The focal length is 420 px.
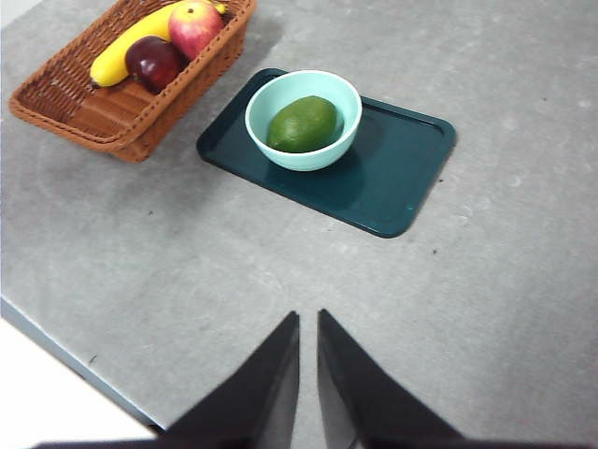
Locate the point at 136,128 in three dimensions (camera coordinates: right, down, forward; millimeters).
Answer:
(-178, -100, 444)

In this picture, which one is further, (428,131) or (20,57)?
(20,57)

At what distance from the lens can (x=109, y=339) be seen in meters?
0.389

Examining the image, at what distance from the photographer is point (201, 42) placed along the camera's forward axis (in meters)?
0.513

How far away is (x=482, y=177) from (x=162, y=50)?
39.3cm

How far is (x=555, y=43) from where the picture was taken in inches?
20.63

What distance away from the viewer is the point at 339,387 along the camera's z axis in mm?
83

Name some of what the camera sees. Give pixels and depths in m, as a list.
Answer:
- red-orange fruit [194, 25]: 0.510 m
- pale teal bowl [304, 156]: 0.402 m
- brown wicker basket [112, 118]: 0.530 m
- banana [114, 62]: 0.519 m
- dark tray [401, 173]: 0.445 m
- dark purple fruit [154, 60]: 0.498 m

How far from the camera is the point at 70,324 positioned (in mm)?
402

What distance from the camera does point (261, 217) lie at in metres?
0.441

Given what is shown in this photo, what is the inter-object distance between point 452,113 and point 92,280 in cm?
42.7

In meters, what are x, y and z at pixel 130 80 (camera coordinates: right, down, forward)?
(-0.231, -0.187, 0.555)

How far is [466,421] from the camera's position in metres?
0.323

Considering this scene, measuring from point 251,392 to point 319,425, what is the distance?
28.5cm

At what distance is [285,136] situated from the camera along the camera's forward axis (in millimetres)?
429

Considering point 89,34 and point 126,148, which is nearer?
point 126,148

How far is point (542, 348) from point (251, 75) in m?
0.452

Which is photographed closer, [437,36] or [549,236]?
[549,236]
